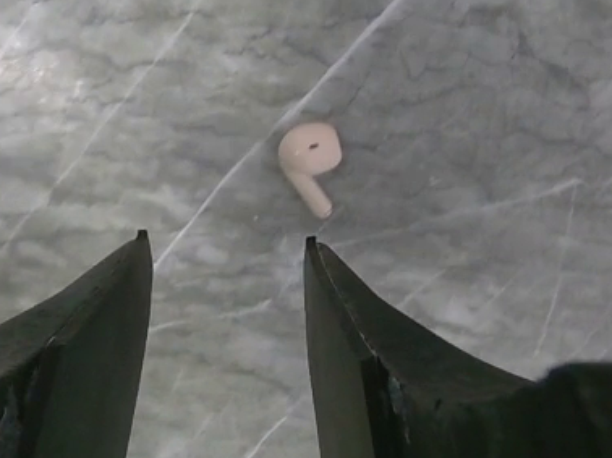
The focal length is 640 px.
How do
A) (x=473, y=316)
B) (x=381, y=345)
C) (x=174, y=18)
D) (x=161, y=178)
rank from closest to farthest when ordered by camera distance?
1. (x=381, y=345)
2. (x=174, y=18)
3. (x=161, y=178)
4. (x=473, y=316)

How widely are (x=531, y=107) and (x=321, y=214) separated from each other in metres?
0.071

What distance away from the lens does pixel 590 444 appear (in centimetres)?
3.4

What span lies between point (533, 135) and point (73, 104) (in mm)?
138

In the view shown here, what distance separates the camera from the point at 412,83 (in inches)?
7.37

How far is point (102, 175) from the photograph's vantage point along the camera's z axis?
189 mm

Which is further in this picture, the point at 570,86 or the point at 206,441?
the point at 206,441

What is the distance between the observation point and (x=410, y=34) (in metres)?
0.181

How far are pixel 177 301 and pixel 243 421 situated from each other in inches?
2.24

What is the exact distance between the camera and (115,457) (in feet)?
0.377

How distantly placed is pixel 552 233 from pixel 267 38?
11.4 cm

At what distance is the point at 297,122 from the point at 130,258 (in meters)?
0.079

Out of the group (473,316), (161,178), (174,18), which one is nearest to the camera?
(174,18)

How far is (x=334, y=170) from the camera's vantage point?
197 millimetres

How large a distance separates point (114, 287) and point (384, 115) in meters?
0.108

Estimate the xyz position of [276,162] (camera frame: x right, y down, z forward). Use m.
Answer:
(-0.009, -0.020, 0.194)

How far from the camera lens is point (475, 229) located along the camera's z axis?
0.696 feet

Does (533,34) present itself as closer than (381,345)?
No

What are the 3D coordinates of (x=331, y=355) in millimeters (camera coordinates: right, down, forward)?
(4, 19, 101)

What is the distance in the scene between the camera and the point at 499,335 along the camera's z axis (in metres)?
0.233

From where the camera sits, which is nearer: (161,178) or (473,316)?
(161,178)

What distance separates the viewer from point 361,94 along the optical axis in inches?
7.36

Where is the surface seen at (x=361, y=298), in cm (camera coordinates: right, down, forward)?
(0.9, 1.1, 10.8)
